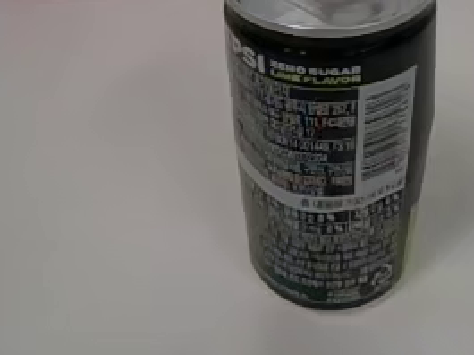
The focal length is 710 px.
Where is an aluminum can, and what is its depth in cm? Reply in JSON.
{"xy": [326, 122], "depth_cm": 16.8}
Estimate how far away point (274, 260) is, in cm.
21.1
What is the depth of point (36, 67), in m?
0.334
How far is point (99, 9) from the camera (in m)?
0.370
